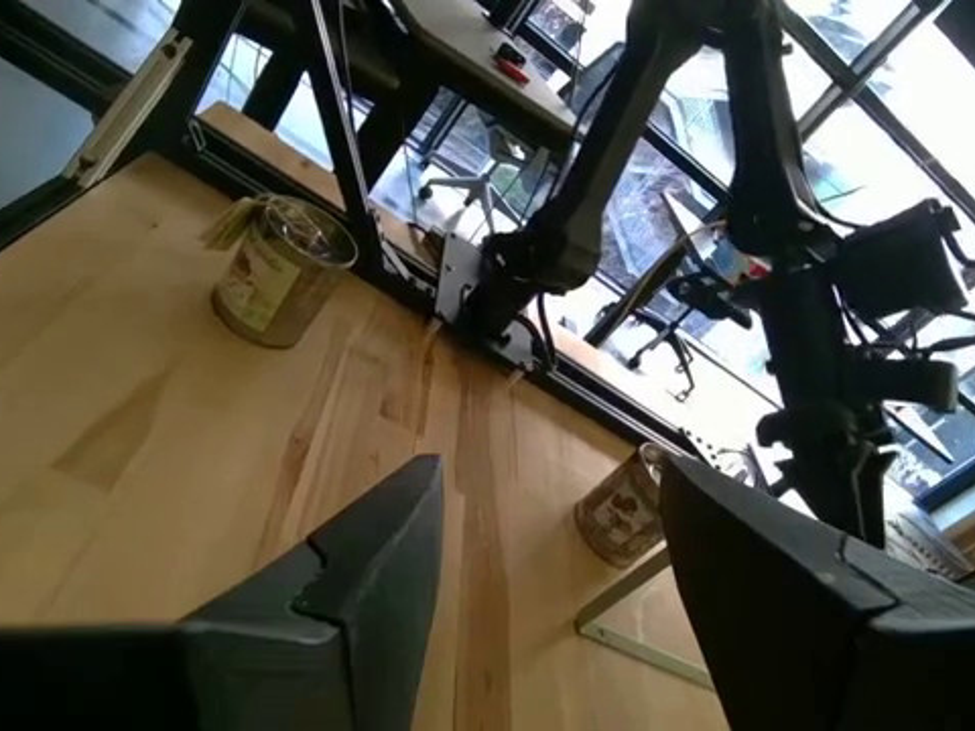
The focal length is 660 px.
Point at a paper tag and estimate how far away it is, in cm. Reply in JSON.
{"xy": [261, 275], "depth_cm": 47.3}
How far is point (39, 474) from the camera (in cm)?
33.2
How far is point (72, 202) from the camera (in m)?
0.48
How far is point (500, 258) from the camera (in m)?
0.68
